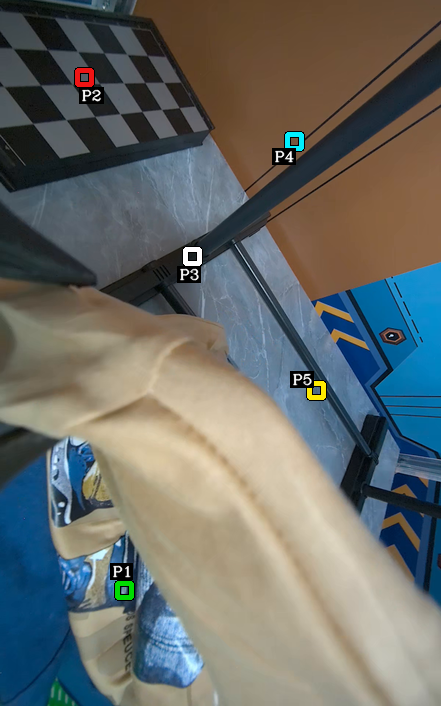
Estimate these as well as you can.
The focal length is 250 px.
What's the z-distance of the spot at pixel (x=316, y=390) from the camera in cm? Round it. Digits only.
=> 54
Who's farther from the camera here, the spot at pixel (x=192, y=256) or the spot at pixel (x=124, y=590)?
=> spot at pixel (x=192, y=256)
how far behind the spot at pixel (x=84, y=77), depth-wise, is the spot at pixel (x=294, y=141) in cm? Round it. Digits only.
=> 12
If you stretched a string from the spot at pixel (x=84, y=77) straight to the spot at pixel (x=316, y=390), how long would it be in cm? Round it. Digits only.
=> 59
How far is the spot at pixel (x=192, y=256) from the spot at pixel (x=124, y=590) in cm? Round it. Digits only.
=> 35
